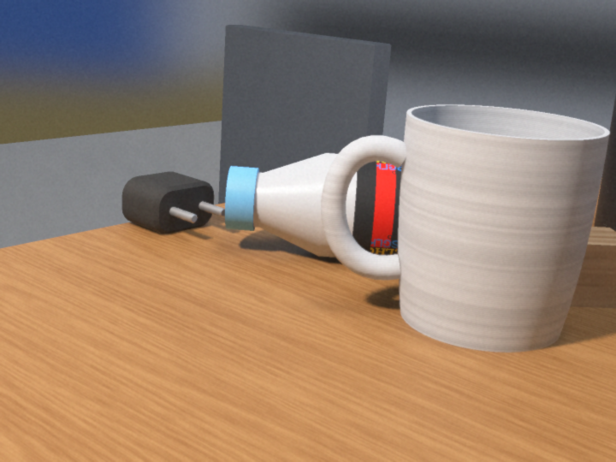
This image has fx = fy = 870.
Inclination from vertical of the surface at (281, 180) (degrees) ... 45
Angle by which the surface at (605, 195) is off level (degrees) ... 90
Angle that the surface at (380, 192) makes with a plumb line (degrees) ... 32
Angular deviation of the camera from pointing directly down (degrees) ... 74
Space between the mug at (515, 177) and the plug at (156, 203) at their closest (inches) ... 3.8
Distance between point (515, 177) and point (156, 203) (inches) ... 7.5
